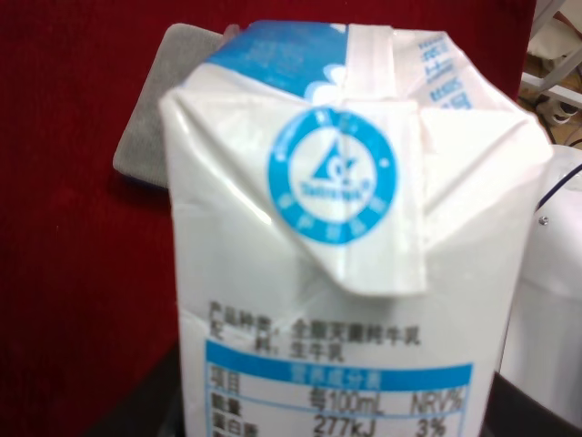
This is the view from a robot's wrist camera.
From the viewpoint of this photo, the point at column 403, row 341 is 6.6 cm away.
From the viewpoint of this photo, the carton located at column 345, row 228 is 6.3 cm away.
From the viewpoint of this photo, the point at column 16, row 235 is 35.9 cm away.
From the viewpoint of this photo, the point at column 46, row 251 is 35.8 cm away.
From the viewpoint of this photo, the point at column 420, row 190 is 6.4 cm away.
